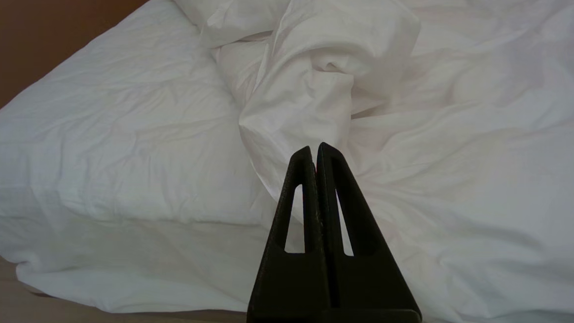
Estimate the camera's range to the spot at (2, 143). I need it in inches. 22.2 inches
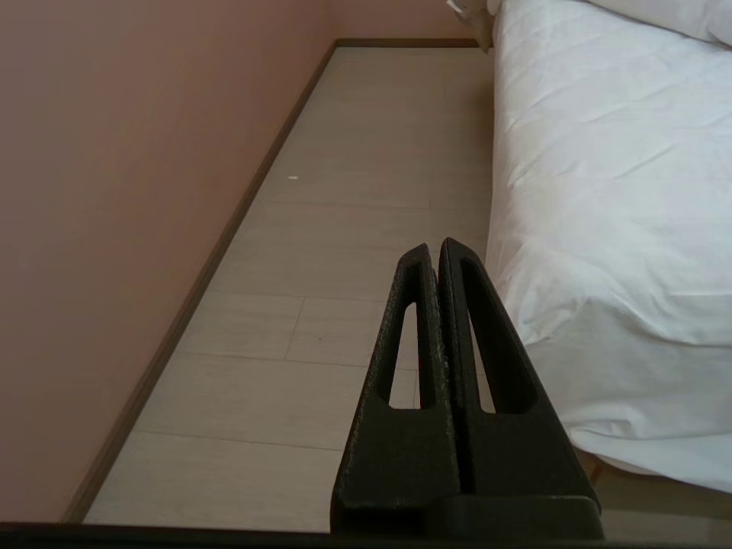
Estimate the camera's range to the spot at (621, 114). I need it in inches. 25.9 inches
